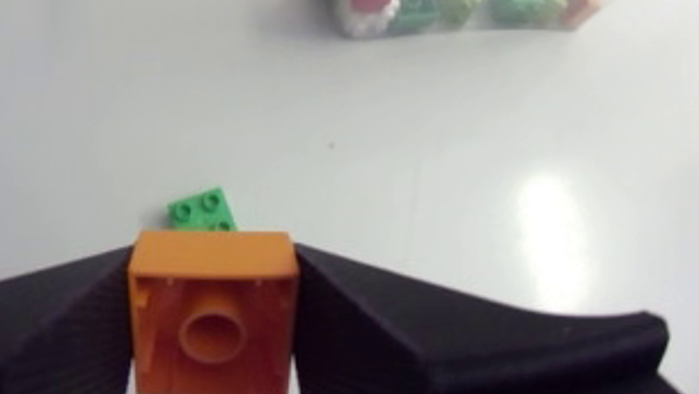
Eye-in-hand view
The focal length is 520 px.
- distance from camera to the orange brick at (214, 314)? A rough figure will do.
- Approximately 9 centimetres.
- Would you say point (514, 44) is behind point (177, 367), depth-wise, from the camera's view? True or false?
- True.
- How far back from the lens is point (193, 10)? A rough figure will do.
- Approximately 32 centimetres.
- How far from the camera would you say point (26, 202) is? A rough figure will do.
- Approximately 26 centimetres.
